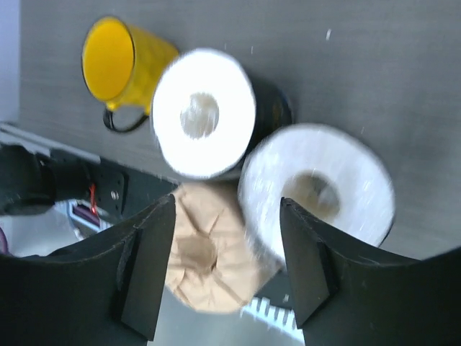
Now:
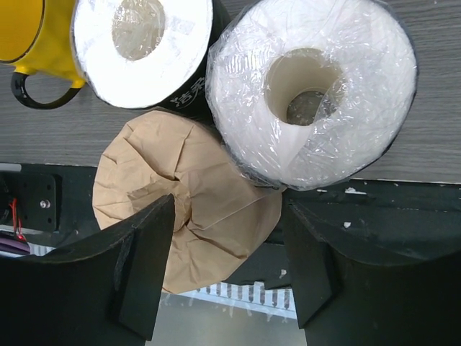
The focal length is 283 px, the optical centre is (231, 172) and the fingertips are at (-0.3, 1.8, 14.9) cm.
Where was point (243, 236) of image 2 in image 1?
[249, 289]
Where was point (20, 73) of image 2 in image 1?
[110, 111]
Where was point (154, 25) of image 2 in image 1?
[211, 117]
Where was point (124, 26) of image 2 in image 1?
[190, 111]
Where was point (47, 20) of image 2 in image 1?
[134, 77]
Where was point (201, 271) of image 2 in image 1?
[216, 304]
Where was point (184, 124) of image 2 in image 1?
[219, 203]
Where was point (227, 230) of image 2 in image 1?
[239, 281]
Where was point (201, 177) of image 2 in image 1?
[226, 243]
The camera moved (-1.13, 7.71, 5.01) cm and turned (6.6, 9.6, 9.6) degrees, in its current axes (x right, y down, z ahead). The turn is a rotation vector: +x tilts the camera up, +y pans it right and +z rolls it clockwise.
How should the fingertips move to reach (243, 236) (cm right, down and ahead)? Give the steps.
In image 1: (249, 289)
Lens distortion: small
With the camera's turn undone = (249, 289) rotated by (-6.6, -9.6, -9.6) degrees = (225, 328)
Shift in y = 328 - 236 = 92 px
Pixels from centre = 328 - 172 = 156 px
Depth = (focal length · move down - pixels from centre · move ahead) / shift = (283 · 7.71 - 156 · 5.01) / 92 = (2181.93 - 781.56) / 92 = 1400.37 / 92 = 15.2 cm
Right of the camera = (x - centre x) · depth / focal length = (243 - 231) · 15.2 / 283 = 0.6 cm
Down from the camera = (y - centre y) · depth / focal length = (236 - 172) · 15.2 / 283 = 3.4 cm
From the fingertips = (right, down, depth) - fingertips = (0.6, 3.4, 15.2) - (-0.3, 1.8, 14.9) = (0.9, 1.6, 0.3) cm
Is that point where the fingertips would close? maybe
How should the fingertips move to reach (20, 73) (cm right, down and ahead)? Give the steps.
In image 1: (110, 111)
Lens distortion: small
With the camera's turn undone = (110, 111) rotated by (-6.6, -9.6, -9.6) degrees = (45, 167)
Shift in y = 167 - 73 = 94 px
Pixels from centre = 167 - 172 = -5 px
Depth = (focal length · move down - pixels from centre · move ahead) / shift = (283 · 7.71 - (-5) · 5.01) / 94 = (2181.93 - (-25.05)) / 94 = 2206.98 / 94 = 23.5 cm
Right of the camera ≈ -17.8 cm
Down from the camera ≈ -8.3 cm
From the fingertips = (right, down, depth) - fingertips = (-17.8, -8.3, 23.5) - (-0.3, 1.8, 14.9) = (-17.5, -10.1, 8.6) cm
Is that point where the fingertips would close? no
